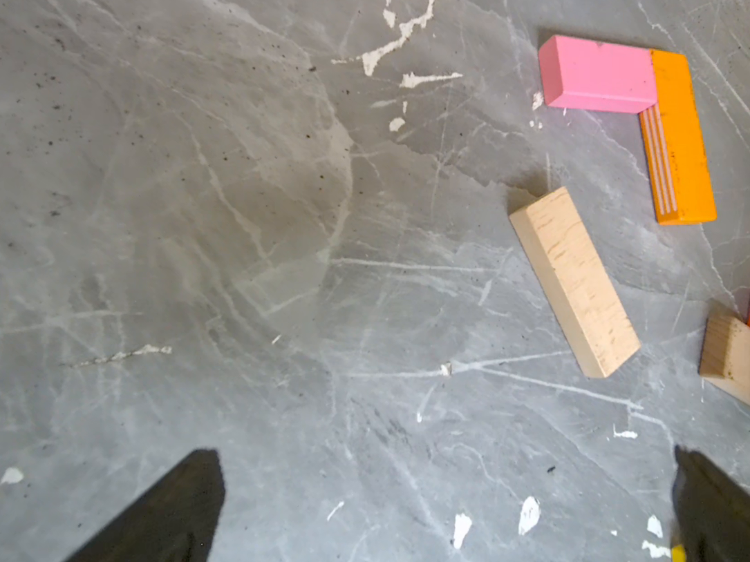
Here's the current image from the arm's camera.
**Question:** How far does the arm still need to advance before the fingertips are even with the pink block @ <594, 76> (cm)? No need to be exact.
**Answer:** 16 cm.

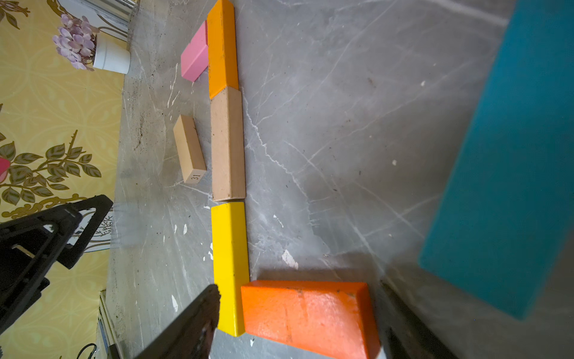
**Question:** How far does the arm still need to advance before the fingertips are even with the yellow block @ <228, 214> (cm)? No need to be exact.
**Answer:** 7 cm.

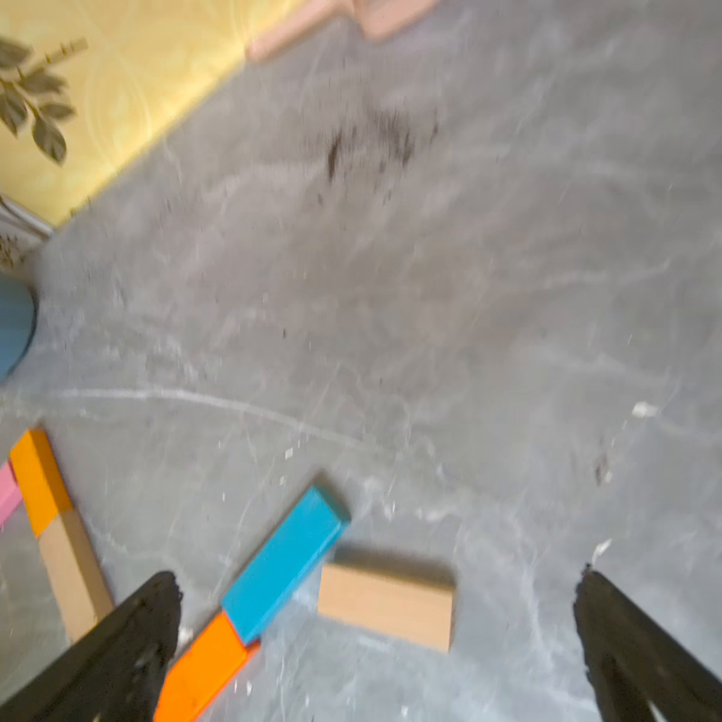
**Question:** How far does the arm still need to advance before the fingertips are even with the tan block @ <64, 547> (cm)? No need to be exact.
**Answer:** 15 cm.

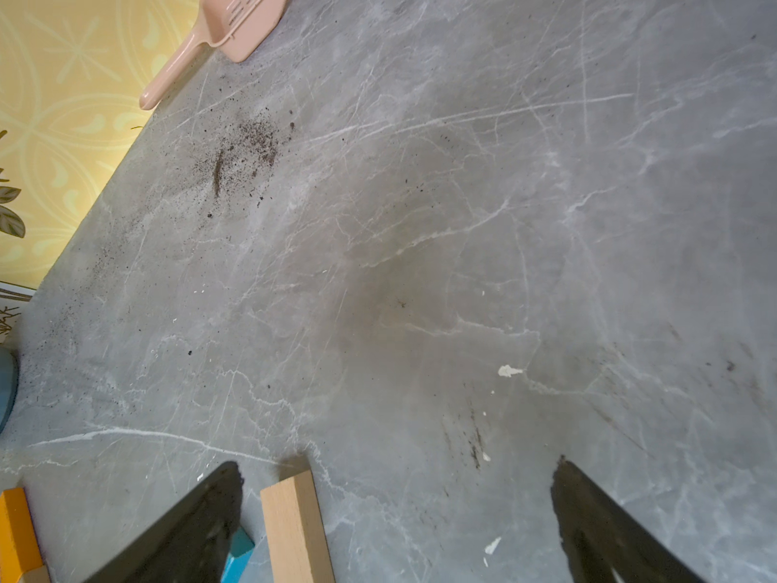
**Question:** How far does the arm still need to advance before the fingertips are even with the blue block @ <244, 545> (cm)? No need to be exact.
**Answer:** 5 cm.

